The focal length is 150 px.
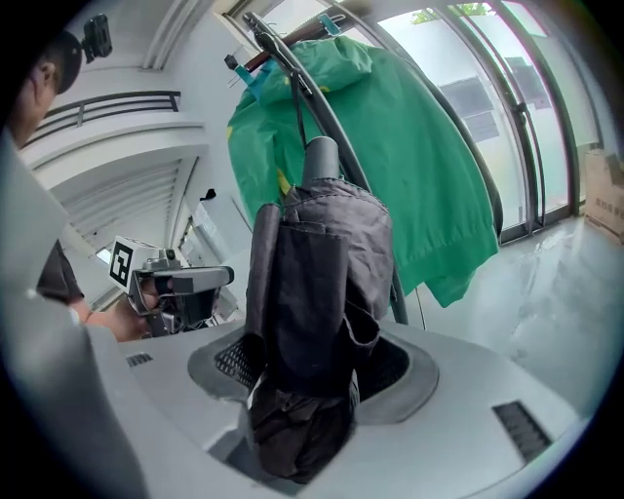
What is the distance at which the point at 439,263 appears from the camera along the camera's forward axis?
0.26m

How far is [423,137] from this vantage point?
0.640 feet

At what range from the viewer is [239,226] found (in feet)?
5.01

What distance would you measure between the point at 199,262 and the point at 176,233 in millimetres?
2490

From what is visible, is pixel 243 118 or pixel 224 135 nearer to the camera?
pixel 243 118

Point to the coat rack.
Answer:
(322,106)

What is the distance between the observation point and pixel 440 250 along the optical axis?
25.4 cm

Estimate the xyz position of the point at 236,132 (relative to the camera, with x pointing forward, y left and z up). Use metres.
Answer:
(0.281, 0.183, 0.278)

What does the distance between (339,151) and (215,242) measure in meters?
1.73

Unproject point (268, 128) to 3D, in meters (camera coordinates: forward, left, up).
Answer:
(0.248, 0.089, 0.243)

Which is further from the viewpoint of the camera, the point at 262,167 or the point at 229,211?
the point at 229,211

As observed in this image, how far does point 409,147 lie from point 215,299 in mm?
423

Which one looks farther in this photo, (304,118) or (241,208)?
(241,208)

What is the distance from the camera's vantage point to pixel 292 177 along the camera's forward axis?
0.28 meters

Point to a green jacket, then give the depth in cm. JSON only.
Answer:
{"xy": [409, 167], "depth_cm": 22.1}

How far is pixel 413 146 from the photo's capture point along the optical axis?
0.20 m

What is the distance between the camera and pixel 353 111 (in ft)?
0.71

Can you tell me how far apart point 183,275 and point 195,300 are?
64 millimetres

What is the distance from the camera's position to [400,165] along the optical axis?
22.4 centimetres

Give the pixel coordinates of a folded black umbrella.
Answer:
[312, 303]
